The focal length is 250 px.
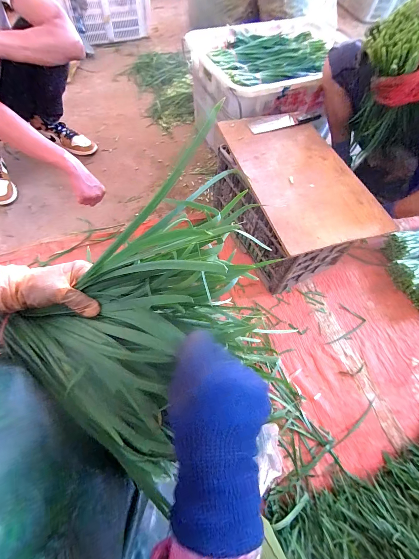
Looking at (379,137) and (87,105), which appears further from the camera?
(87,105)

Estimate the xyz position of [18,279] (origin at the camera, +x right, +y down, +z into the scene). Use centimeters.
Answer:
(-23.2, 0.0, 30.5)

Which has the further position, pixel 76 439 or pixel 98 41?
pixel 98 41

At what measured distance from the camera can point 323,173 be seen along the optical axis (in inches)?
29.82

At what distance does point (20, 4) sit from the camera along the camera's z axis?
2.118 ft

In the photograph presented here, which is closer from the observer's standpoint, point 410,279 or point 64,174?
point 410,279

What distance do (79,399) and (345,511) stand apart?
0.638m

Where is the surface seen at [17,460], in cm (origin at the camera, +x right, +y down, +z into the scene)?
(-16.3, 15.4, 21.3)

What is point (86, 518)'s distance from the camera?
0.746 ft

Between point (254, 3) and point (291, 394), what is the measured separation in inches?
79.86

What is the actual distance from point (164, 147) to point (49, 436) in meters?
1.175

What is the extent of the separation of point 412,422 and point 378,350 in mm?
199

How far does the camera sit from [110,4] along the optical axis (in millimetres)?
1356

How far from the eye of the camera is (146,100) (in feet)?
4.302

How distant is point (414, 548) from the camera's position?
456mm

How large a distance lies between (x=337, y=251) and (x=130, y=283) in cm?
74.3

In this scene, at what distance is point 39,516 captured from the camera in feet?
0.628

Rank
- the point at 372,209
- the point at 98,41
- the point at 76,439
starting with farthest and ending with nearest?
the point at 98,41, the point at 372,209, the point at 76,439

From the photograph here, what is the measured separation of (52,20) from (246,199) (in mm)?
718

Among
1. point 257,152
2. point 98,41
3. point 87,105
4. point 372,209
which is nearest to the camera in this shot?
point 372,209

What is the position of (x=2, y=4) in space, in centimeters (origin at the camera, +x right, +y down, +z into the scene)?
(-55.7, -73.9, 67.4)

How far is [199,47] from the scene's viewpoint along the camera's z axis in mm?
1032

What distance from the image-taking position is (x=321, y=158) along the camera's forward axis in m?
0.788
